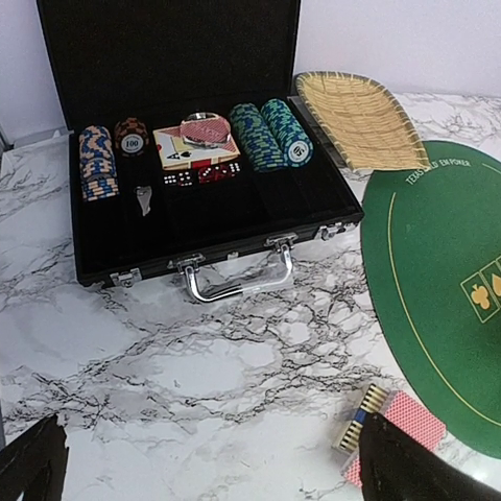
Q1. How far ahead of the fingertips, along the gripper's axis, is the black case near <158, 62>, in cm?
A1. 35.5cm

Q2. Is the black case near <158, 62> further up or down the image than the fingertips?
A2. up

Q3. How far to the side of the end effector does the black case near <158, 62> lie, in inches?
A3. left: 2.3in

